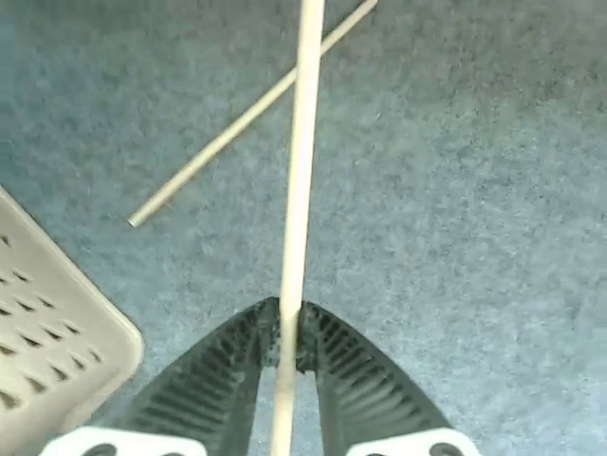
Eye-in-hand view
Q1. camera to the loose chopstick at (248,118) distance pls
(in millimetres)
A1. about 248 millimetres

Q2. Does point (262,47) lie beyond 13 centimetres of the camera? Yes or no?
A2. yes

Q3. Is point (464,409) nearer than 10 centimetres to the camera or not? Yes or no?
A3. no

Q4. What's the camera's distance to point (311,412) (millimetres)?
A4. about 243 millimetres

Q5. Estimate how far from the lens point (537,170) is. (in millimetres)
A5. about 262 millimetres

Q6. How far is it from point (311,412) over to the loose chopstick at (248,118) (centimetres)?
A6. about 17.2 centimetres

